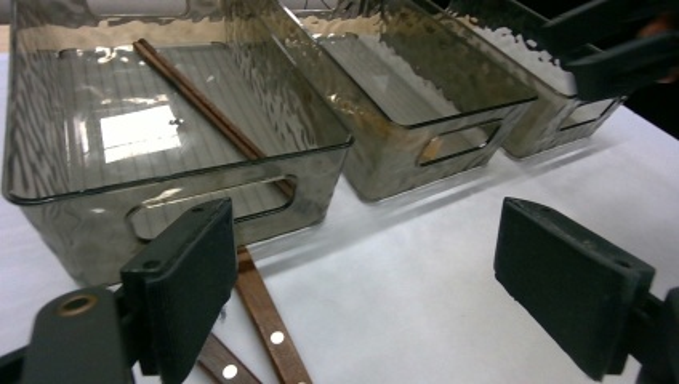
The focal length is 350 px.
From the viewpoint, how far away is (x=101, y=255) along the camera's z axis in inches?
6.50

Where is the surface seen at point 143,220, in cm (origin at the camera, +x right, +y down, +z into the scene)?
(-12.3, 1.7, 21.7)

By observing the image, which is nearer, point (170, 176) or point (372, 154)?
point (170, 176)

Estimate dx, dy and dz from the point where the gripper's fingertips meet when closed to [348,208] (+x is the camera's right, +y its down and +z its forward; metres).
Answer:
(-0.003, 0.005, 0.148)

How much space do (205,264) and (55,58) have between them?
328mm

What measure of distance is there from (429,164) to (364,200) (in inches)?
2.27

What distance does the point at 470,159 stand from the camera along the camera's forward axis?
0.989ft

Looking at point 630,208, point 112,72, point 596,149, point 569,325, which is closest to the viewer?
point 569,325

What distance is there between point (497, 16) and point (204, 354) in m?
0.530

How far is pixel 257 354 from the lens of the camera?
0.596 feet

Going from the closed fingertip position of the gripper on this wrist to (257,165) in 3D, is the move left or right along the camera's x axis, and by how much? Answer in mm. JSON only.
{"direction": "left", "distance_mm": 49}

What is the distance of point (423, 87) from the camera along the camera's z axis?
1.264 feet

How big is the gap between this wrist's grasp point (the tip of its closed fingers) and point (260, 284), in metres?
0.110

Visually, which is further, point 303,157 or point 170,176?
point 303,157

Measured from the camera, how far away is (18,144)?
150 millimetres

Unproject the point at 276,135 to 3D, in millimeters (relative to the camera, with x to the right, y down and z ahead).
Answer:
(-54, -49, 297)

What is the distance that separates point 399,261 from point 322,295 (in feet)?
0.199

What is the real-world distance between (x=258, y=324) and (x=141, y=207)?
0.271 feet

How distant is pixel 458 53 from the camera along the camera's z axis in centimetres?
33.3

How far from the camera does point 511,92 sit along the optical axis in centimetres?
29.6

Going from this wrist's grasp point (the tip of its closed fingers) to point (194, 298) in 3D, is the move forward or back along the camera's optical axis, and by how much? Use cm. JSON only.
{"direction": "back", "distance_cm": 4.0}

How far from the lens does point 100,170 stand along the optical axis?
9.30 inches

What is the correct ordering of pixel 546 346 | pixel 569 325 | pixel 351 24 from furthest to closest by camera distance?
pixel 351 24 > pixel 546 346 > pixel 569 325

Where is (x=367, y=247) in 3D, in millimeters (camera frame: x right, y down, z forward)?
(20, 38, 242)

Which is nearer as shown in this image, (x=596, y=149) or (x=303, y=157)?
(x=303, y=157)

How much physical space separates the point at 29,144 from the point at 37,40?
0.136 m

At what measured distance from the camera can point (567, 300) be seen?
7.3cm
